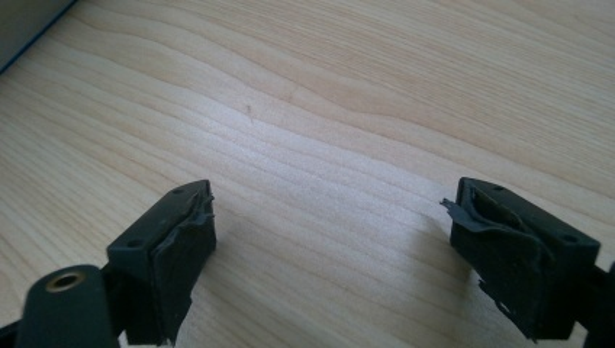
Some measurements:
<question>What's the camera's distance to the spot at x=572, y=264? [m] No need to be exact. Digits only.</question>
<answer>0.06</answer>
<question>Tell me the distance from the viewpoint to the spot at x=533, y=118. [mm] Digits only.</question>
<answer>128</answer>
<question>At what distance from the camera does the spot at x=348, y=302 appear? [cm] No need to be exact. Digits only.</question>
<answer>9</answer>
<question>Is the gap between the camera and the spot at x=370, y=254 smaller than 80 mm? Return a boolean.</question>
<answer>False</answer>
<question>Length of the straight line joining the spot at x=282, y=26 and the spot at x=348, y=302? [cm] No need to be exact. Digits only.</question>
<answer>13</answer>
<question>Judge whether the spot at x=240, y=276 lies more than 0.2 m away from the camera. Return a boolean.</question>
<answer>False</answer>
